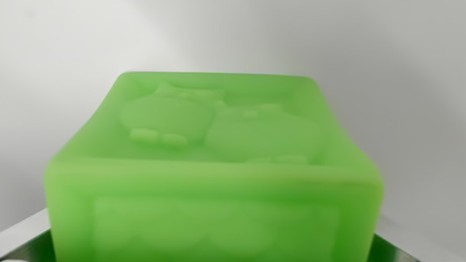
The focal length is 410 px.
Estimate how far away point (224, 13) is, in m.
0.11
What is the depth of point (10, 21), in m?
0.11
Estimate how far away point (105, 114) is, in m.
0.08
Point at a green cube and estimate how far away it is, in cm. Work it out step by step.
Location: (194, 169)
Endpoints: (47, 170), (378, 170)
Apparent size = 378 - 47 = 331 px
Actual size ~ 5.5 cm
Depth = focal length * actual size / apparent size = 410 * 5.5 / 331 = 6.8 cm
